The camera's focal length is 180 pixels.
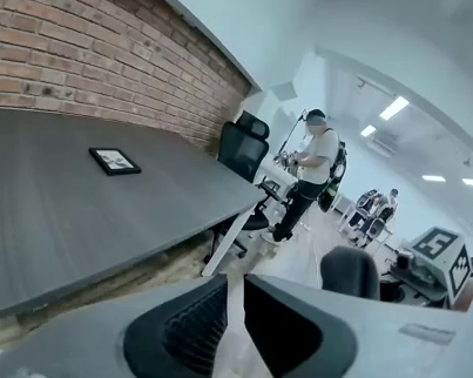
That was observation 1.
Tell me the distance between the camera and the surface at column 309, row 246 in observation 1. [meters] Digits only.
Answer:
2.58
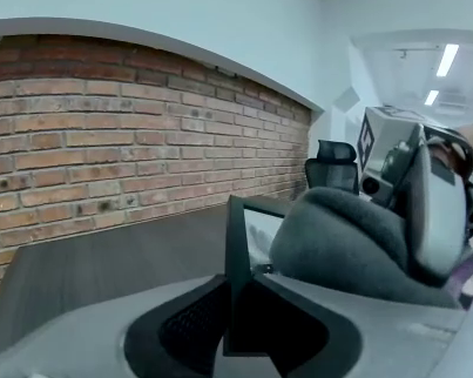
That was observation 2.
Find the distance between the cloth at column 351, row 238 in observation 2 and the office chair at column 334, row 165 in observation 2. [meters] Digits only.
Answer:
1.40
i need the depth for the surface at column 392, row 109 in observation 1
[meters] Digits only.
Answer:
2.83
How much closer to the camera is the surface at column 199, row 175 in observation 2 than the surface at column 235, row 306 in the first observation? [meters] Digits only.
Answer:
0.33
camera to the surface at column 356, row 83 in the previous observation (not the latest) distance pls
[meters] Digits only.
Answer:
3.01
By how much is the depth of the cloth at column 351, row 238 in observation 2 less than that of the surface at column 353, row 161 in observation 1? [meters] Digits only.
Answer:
4.54
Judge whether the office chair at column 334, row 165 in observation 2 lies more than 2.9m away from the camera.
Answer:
no
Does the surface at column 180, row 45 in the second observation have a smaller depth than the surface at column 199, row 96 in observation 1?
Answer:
yes
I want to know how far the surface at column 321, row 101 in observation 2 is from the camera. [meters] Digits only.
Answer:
1.30
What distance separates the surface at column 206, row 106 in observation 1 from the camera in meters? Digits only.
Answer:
1.38
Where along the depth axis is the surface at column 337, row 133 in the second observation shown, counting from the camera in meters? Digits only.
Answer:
1.49
